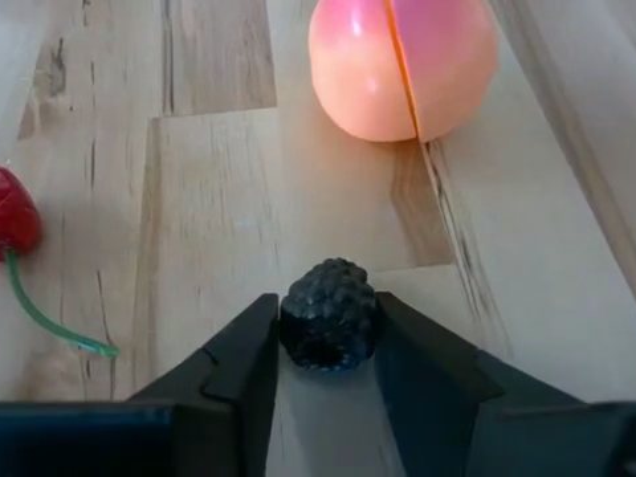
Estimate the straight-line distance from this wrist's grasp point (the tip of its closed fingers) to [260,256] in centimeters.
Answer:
2.6

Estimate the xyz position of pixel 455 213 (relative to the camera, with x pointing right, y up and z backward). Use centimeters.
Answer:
(3.9, 0.7, -12.4)

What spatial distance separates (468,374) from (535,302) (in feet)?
0.183

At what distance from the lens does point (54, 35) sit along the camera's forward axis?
0.156 metres

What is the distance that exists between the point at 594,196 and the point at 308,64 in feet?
0.324

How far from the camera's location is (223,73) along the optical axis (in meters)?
0.147

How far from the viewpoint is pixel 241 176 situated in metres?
0.128

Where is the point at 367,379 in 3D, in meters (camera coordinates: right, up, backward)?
(0.012, -0.034, -0.103)

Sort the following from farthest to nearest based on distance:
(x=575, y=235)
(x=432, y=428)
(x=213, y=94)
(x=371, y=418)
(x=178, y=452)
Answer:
(x=213, y=94) > (x=575, y=235) > (x=371, y=418) > (x=432, y=428) > (x=178, y=452)

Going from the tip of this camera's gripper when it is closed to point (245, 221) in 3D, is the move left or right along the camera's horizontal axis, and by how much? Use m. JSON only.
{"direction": "left", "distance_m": 0.024}

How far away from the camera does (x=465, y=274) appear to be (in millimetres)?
116

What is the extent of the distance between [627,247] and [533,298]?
3.2 cm

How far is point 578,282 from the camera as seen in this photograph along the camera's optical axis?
11.5cm

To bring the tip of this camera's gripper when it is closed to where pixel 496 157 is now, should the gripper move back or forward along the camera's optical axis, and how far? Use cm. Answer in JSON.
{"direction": "forward", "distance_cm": 2.3}

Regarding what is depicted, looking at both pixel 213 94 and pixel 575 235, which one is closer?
pixel 575 235

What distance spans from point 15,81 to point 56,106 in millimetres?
22

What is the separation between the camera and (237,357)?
2.79 inches

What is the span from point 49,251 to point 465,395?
113 mm

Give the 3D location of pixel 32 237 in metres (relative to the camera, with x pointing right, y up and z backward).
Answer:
(-0.080, 0.000, -0.114)

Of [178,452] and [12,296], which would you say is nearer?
[178,452]

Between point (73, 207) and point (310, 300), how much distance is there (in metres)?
0.079

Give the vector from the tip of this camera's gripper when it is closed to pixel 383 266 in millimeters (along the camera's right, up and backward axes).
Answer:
(14, 12, -6)

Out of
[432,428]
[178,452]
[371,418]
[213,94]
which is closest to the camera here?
[178,452]

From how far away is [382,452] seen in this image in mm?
96

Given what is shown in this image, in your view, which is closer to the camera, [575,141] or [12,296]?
[12,296]

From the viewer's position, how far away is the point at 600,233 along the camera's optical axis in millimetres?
122

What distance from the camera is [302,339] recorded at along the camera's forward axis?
0.317ft
